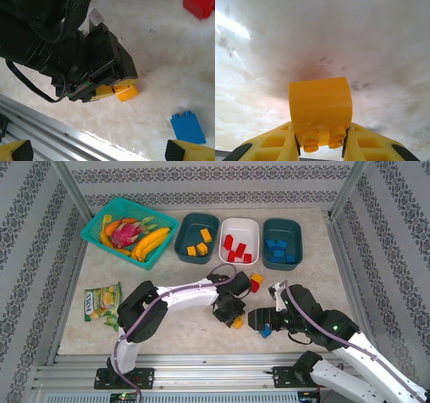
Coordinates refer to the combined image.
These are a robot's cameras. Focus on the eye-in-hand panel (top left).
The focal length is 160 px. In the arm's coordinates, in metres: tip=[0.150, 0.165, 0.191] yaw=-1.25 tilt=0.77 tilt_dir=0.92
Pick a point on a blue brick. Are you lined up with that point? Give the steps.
Blue brick: at (188, 127)
Going straight down, the gripper lands at: (154, 126)
Offset right in the image: about 0.049 m
Offset up in the image: about 0.002 m
Image right, in the arm's axes = (cos(yaw), sin(yaw)) = (cos(-1.25), sin(-1.25)) = (0.315, -0.949)
Image up, in the arm's axes = (-sin(yaw), cos(yaw)) = (0.949, 0.315)
Move = offset right * image right + offset up * image up = 0.049 * (0.315, -0.949) + 0.002 * (0.949, 0.315) = (0.017, -0.046) m
Goal = tip + move = (0.150, 0.165) + (0.017, -0.046) = (0.167, 0.119) m
Distance to move = sqrt(0.017^2 + (-0.046)^2) = 0.049 m
Lined up (within 0.02 m)? 0.049 >= 0.02, so no
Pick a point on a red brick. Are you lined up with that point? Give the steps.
Red brick: at (204, 3)
Going straight down, the gripper lands at: (154, 126)
Offset right in the image: about 0.081 m
Offset up in the image: about 0.169 m
Image right, in the arm's axes = (cos(yaw), sin(yaw)) = (cos(-1.25), sin(-1.25)) = (0.315, -0.949)
Image up, in the arm's axes = (-sin(yaw), cos(yaw)) = (0.949, 0.315)
Move = offset right * image right + offset up * image up = 0.081 * (0.315, -0.949) + 0.169 * (0.949, 0.315) = (0.186, -0.024) m
Goal = tip + move = (0.150, 0.165) + (0.186, -0.024) = (0.336, 0.141) m
Distance to move = sqrt(0.186^2 + (-0.024)^2) = 0.188 m
Lined up (within 0.02 m)? 0.188 >= 0.02, so no
